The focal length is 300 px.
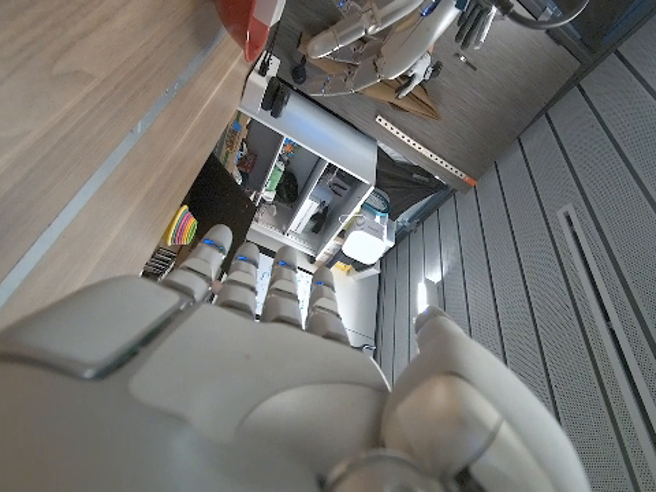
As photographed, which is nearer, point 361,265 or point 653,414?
point 653,414

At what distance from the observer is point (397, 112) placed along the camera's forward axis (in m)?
2.076

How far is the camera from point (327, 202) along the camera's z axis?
7.791ft

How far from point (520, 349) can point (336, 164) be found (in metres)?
1.413

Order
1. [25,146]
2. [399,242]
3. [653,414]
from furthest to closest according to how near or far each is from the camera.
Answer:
[399,242], [653,414], [25,146]

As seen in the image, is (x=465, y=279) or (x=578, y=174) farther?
(x=465, y=279)

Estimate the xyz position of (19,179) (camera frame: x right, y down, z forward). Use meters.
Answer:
(-0.171, -0.034, 0.181)

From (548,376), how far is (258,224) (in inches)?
83.71

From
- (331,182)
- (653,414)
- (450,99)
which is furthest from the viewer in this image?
(331,182)

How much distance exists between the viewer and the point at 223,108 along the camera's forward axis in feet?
2.020

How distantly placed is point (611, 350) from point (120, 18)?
1.624 meters

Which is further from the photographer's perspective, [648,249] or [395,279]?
[395,279]

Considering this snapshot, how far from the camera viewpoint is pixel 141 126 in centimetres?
30.1

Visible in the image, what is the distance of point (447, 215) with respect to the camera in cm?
250.4

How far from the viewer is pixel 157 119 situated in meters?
0.331

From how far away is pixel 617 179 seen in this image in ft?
4.459

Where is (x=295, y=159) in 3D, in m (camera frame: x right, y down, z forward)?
(-0.250, -0.646, 2.486)

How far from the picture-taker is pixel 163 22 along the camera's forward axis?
0.264 metres

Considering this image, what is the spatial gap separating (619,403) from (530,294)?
58.1 cm

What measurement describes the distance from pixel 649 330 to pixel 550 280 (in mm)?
449

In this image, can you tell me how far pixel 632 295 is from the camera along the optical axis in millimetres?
1138

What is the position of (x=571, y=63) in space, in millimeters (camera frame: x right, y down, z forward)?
(1461, -1006, 1750)

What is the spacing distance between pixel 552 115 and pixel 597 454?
1737 mm
